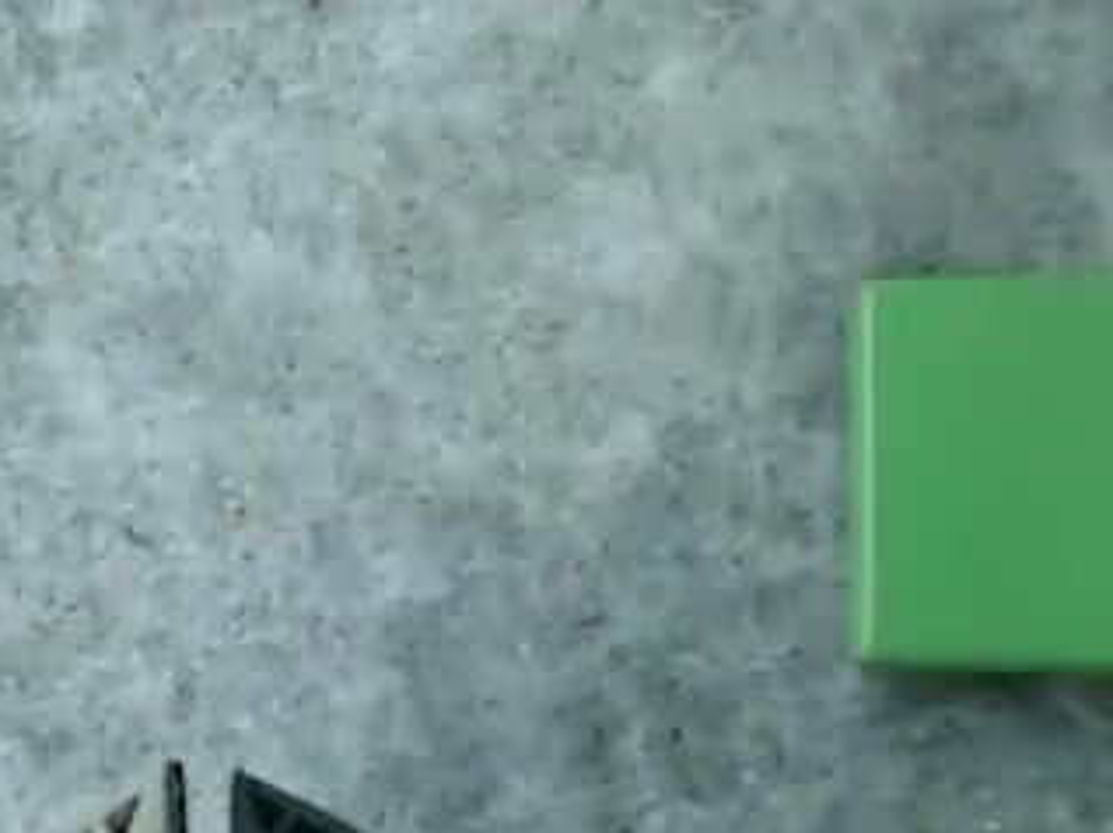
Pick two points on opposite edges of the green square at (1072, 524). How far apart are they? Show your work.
Real size ≈ 3.3 cm
Edge pixels: (1069, 279), (1074, 671)
Size in pixels = √((1074 − 1069)² + (671 − 279)²) = 392 px
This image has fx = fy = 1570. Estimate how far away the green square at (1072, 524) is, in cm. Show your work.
Distance = focal length × real size / size in pixels = 1570 × 3.3 / 392 = 13.2 cm
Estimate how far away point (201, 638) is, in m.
0.152
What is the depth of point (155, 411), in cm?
15.6
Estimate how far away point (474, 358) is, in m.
0.150
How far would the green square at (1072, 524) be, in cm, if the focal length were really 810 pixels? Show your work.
Distance = focal length × real size / size in pixels = 810 × 3.3 / 392 = 6.8 cm
